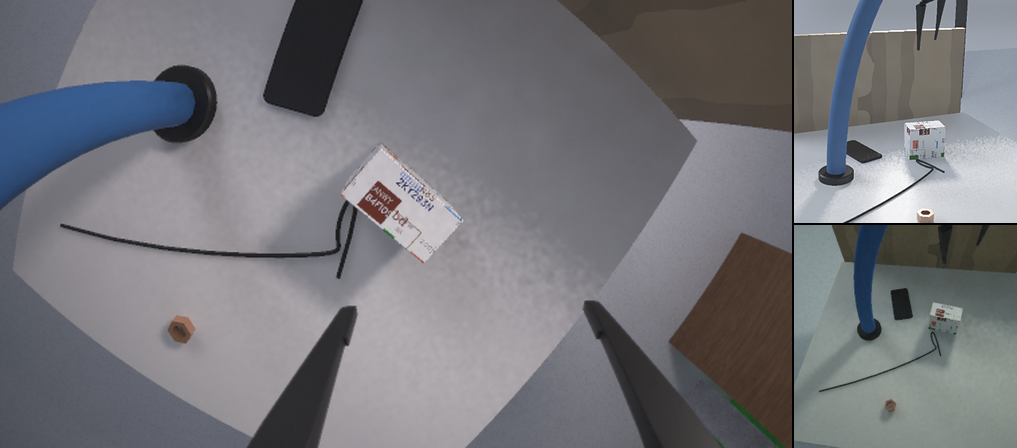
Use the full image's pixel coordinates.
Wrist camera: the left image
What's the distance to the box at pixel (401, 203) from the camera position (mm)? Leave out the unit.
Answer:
375
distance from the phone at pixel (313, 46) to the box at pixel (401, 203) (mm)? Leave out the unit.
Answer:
202
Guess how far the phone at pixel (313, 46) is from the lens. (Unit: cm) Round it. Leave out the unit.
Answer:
41
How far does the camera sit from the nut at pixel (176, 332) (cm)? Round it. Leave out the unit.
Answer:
49
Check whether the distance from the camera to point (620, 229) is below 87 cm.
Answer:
yes
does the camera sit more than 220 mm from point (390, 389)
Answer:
yes
